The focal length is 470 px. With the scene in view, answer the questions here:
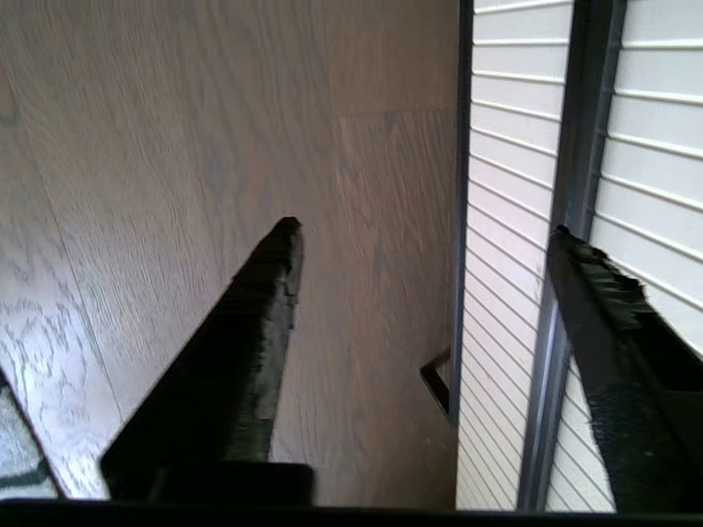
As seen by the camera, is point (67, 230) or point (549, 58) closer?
point (549, 58)

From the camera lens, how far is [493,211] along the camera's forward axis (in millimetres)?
369

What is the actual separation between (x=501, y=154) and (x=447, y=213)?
0.203 meters

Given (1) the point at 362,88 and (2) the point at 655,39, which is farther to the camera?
(1) the point at 362,88

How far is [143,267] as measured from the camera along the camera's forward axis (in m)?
0.481

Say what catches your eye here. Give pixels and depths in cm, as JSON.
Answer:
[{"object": "handle bar", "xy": [576, 146], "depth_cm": 24.6}]

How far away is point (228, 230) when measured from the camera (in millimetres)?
487

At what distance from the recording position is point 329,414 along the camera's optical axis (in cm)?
61.4

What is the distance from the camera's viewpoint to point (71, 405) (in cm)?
51.8

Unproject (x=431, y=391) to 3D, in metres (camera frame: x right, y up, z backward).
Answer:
(0.102, -0.163, -0.591)

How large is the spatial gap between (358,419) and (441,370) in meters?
0.129

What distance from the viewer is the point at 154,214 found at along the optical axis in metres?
0.463

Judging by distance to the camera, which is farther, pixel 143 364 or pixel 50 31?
pixel 143 364

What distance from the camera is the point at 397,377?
61.8 cm

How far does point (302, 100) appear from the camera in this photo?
17.91 inches

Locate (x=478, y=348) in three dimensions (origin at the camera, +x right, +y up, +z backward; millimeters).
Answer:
(119, -80, -433)

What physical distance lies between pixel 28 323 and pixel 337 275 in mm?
306

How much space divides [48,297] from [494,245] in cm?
41.8
